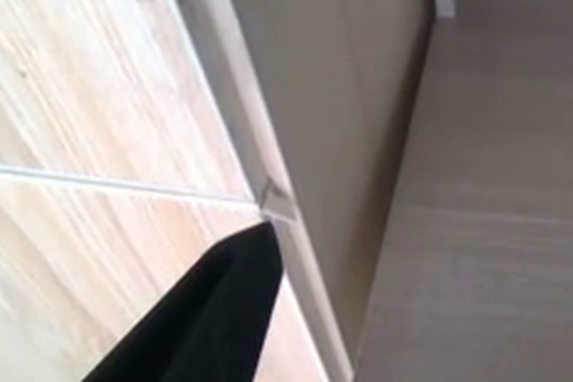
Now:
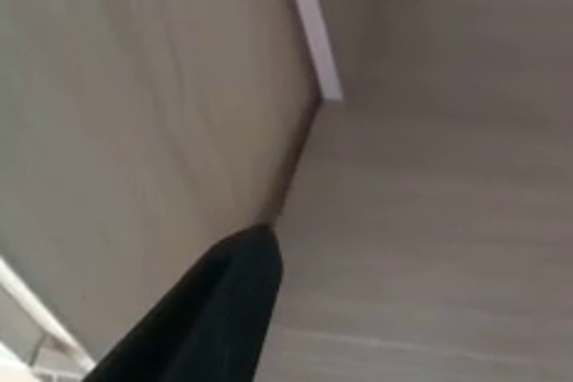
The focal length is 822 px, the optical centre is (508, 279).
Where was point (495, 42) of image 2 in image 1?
out of view
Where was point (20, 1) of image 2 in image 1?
out of view
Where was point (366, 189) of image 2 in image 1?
[488, 93]
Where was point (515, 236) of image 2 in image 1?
out of view
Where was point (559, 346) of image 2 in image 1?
out of view
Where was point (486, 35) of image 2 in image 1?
out of view
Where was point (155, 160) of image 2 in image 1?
[341, 40]
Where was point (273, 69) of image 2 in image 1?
out of view
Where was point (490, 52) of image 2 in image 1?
out of view
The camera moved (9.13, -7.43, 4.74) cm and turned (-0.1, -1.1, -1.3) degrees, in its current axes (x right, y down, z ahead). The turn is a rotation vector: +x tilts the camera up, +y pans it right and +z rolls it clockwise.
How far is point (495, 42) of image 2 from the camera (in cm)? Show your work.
In image 1: out of view, so can't triangulate
Depth ≈ 60.3 cm
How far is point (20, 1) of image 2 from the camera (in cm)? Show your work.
In image 1: out of view, so can't triangulate
Depth ≈ 29.2 cm
